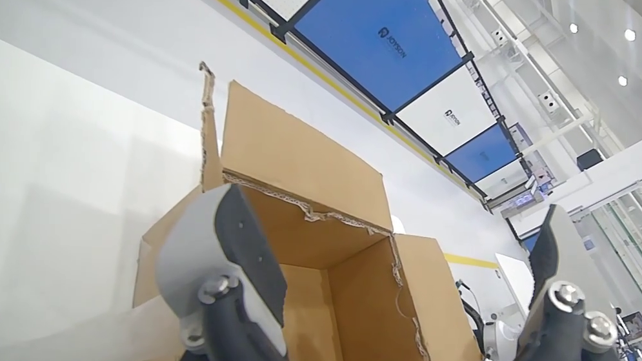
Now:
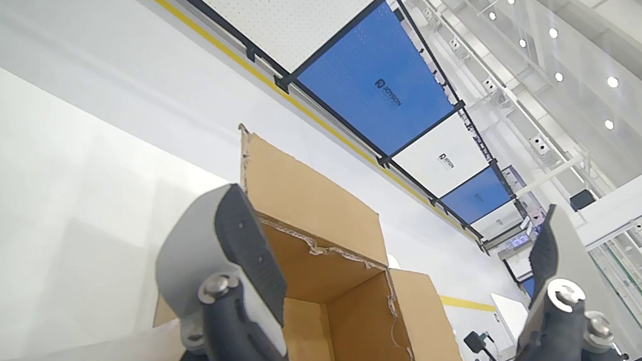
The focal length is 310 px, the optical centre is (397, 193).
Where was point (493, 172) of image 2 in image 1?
[500, 130]
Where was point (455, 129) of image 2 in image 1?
[462, 83]
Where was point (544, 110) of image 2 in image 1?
[556, 65]
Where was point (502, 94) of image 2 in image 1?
[512, 47]
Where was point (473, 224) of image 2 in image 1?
[478, 183]
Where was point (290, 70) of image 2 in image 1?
[287, 17]
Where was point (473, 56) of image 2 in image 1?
[483, 4]
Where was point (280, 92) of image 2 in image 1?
[277, 42]
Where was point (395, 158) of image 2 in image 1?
[399, 114]
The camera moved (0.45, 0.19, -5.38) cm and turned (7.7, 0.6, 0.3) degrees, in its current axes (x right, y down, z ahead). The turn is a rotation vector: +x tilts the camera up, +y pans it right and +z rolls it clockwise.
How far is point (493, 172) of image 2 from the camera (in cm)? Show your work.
Same point in image 1: (500, 130)
Lens distortion: small
With the camera's turn undone = (500, 130) rotated by (-7.7, -0.6, -0.3) degrees = (494, 172)
Disparity in x = 494 - 493 = 1 px, too small to triangulate
Estimated depth: about 397.8 cm
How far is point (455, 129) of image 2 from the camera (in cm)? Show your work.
Same point in image 1: (462, 83)
Lens distortion: small
With the camera's turn undone = (462, 83) rotated by (-7.7, -0.6, -0.3) degrees = (456, 128)
Disparity in x = 456 - 455 = 1 px, too small to triangulate
Estimated depth: about 325.8 cm
